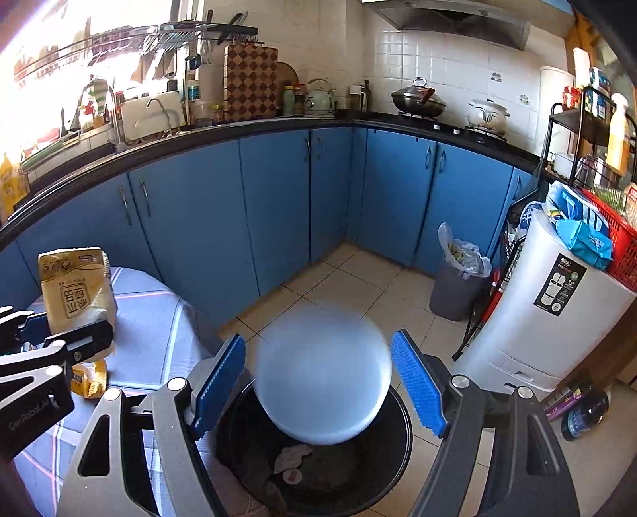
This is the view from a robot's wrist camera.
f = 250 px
How far off is the black bin near (319, 469) from whoever took this picture? Measure in cm. Format: JSON
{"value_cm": 34.3}

From the camera, how far is the surface at (154, 196)? Measure in cm. Format: JSON
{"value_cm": 53.7}

Depth of the surface at (187, 257) from the viewer? Measure in cm. Format: JSON
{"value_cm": 71.1}

What is the Euclidean distance between the surface at (330, 245) and the black bin near (319, 469)? Measure in cm. Format: JSON
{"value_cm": 120.0}

Along the viewing direction, how far away is the surface at (310, 62)? Measure in cm. Format: JSON
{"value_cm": 123.1}

What's the range from the camera to the surface at (185, 411)? Measure in cm. Format: JSON
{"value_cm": 6.1}

What's the distance from my viewpoint to the surface at (330, 245)? Measure in cm. Format: JSON
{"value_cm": 142.4}

How far away does the surface at (327, 67) sit from the point where this was shot? Measure in cm. Format: JSON
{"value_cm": 121.4}

